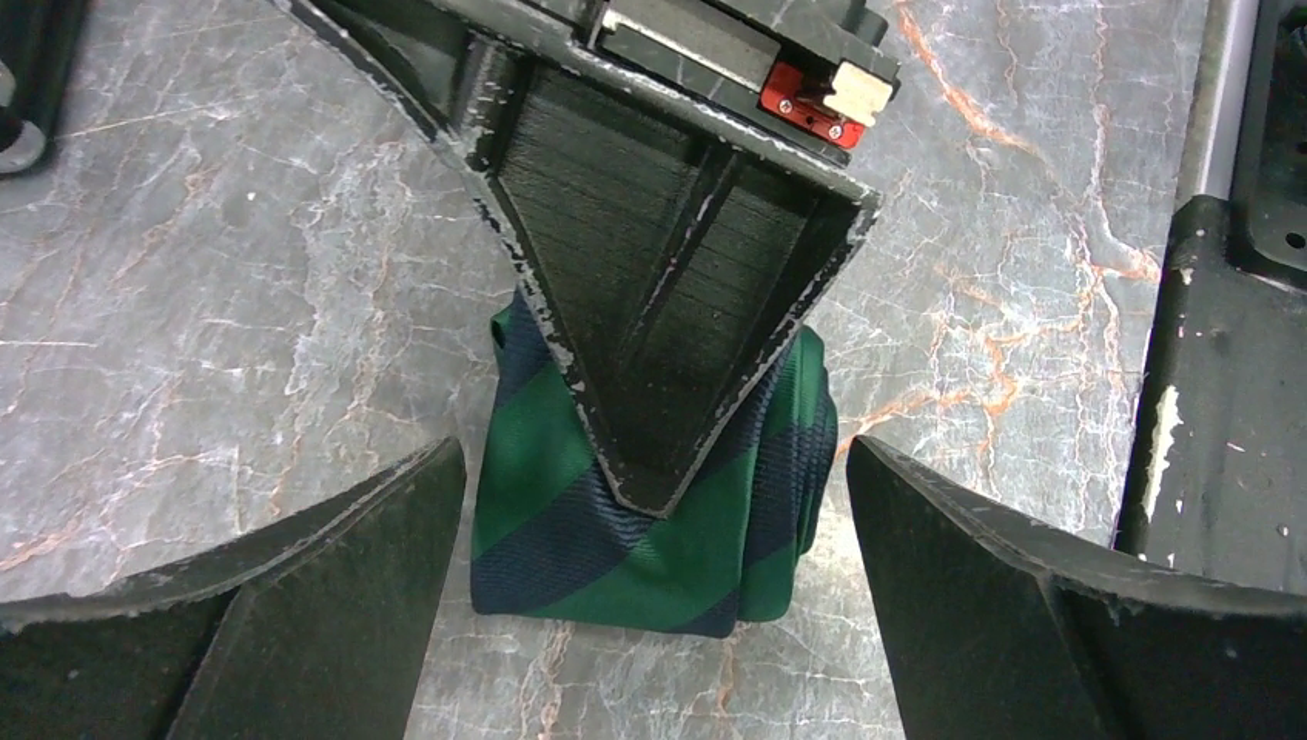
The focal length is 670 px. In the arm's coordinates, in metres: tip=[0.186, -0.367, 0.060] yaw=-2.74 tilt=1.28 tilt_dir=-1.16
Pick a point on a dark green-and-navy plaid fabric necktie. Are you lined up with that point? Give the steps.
Dark green-and-navy plaid fabric necktie: pixel (583, 561)
Going straight down, the gripper lands at: (655, 455)
Offset right in the image ≈ -0.016 m
Offset up in the image ≈ -0.023 m
Image right, in the arm's axes = (cos(yaw), sin(yaw)) = (cos(-2.74), sin(-2.74)) = (-0.920, -0.391)
Image up, in the arm's axes = (-sin(yaw), cos(yaw)) = (0.391, -0.920)
Move = offset right × image right + offset up × image up = -0.016 × (-0.920, -0.391) + (-0.023) × (0.391, -0.920) = (0.006, 0.027) m
Target = tip + move = (0.186, -0.367) + (0.006, 0.027) = (0.192, -0.340) m
Distance to move = √(0.006² + 0.027²) = 0.028 m
Lined up (within 0.02 m)? 0.028 ≥ 0.02, so no
